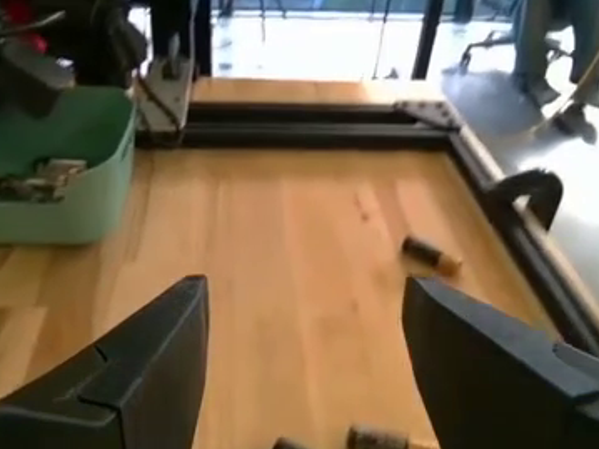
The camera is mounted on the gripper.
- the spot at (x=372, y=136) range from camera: 57.6 centimetres
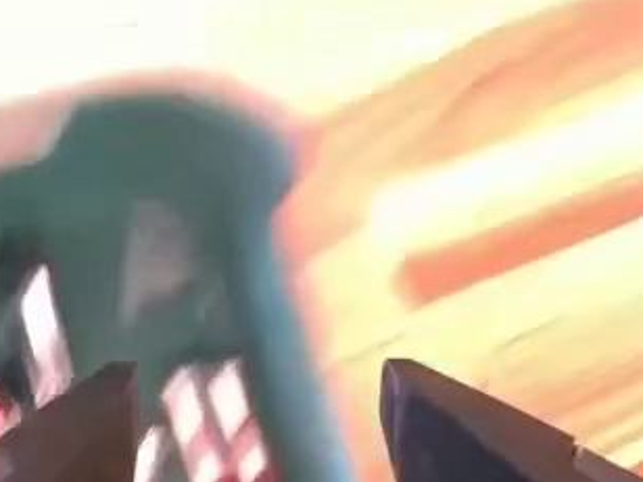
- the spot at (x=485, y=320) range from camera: 25.1 centimetres
